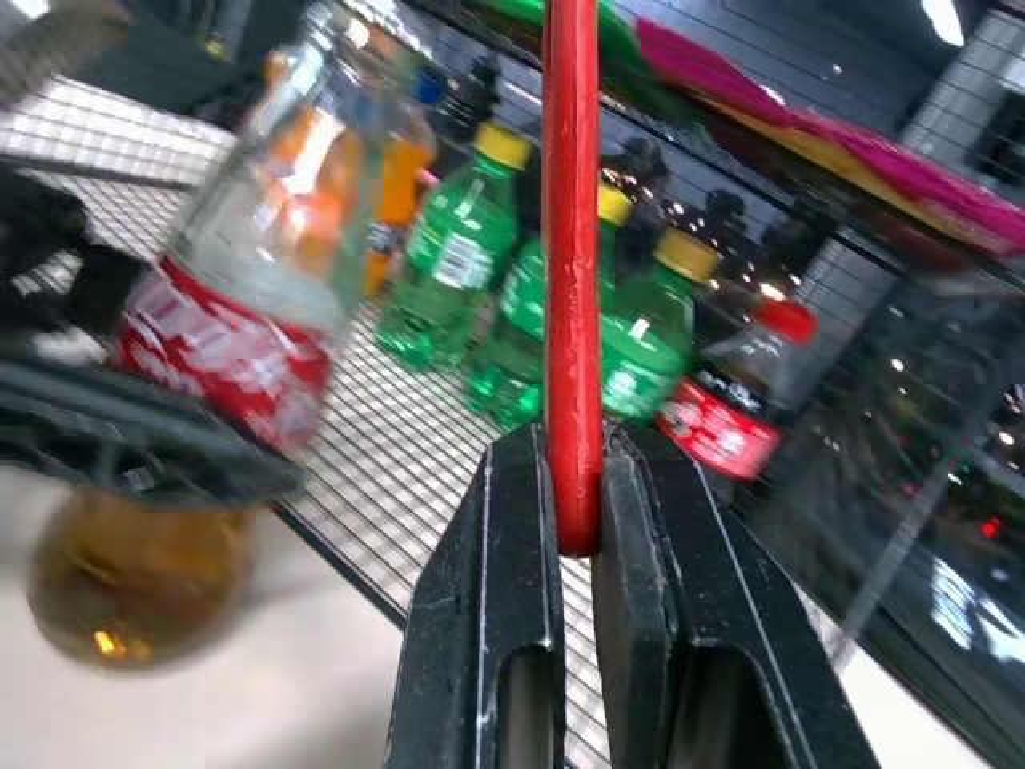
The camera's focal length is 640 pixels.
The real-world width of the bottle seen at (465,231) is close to 5.6 cm.
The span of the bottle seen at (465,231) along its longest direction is 15.7 cm.
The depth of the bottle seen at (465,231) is 37.3 cm.
